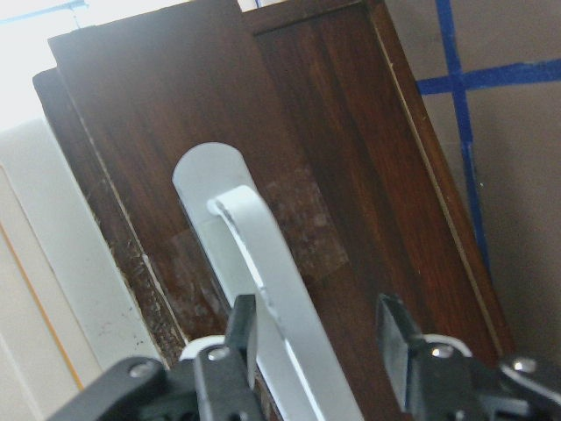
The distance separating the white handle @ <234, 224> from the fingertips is 4.8cm.
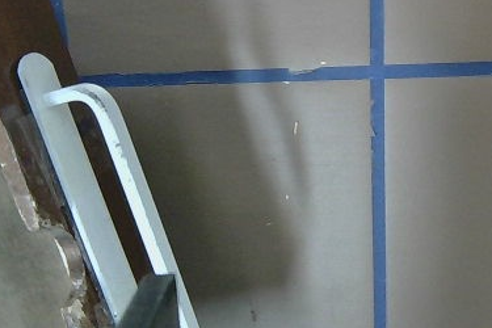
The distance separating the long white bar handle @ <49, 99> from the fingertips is 20.8cm.
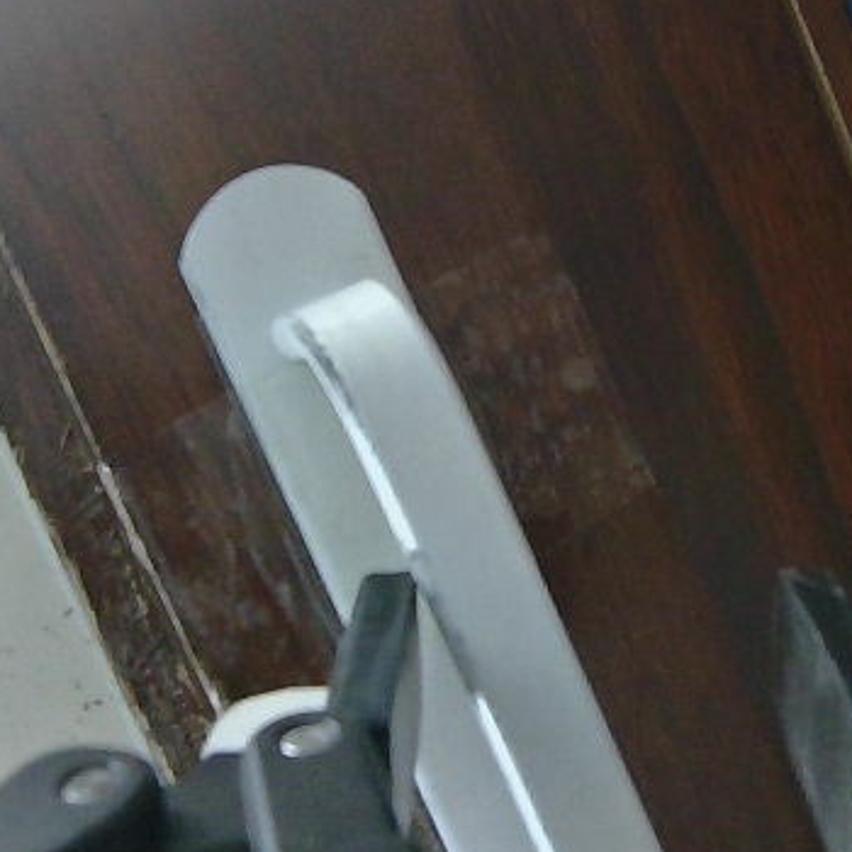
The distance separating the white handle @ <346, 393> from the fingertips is 4.7cm.
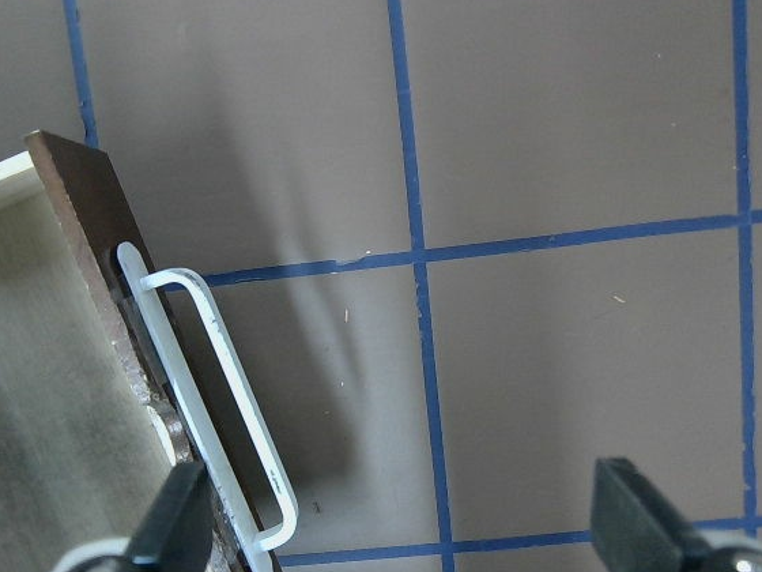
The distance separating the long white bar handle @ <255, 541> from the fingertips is 22.9cm.
